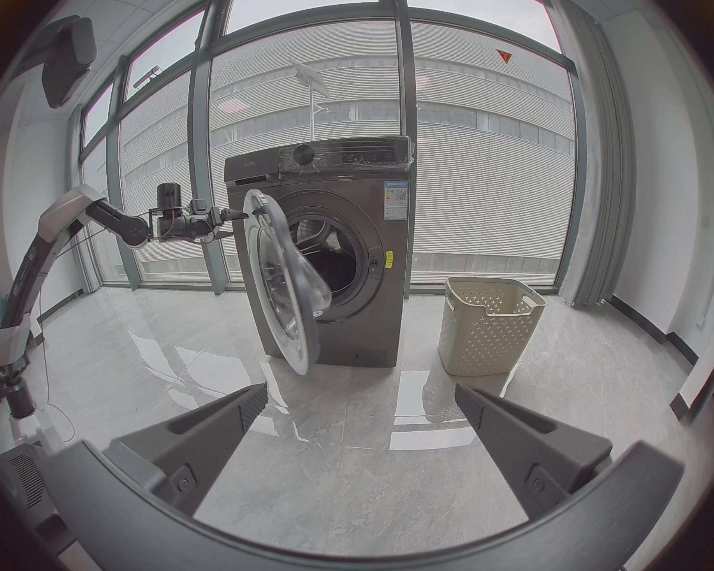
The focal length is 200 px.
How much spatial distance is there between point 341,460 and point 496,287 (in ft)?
2.949

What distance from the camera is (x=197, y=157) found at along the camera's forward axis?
105.5cm

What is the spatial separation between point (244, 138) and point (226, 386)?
5.002 ft

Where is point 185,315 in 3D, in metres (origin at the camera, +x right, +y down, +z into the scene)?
(-1.245, 0.217, 1.185)

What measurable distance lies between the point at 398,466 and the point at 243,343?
89.0 cm

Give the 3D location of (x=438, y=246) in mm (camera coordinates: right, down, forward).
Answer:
(561, -267, 1315)

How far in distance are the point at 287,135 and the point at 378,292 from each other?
1211 millimetres

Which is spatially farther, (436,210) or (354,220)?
(436,210)

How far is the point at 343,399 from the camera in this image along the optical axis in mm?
677

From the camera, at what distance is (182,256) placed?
1.515 m

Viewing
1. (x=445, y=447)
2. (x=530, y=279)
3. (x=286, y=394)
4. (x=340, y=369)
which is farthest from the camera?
(x=530, y=279)

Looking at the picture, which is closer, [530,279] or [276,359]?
[276,359]

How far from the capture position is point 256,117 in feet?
3.407

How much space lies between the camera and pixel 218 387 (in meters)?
0.685

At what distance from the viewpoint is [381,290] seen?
0.654 meters

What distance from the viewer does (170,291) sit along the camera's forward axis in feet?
5.104

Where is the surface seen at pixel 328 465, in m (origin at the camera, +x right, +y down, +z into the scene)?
(-0.081, 0.519, 0.459)

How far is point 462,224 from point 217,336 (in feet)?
5.479

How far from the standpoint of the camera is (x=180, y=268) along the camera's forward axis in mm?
1577

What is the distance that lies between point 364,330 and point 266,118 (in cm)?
146.7

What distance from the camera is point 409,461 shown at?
46.3 cm

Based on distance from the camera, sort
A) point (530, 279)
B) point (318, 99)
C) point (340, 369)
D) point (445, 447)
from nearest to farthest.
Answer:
point (445, 447)
point (340, 369)
point (318, 99)
point (530, 279)

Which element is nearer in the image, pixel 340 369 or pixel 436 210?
pixel 340 369
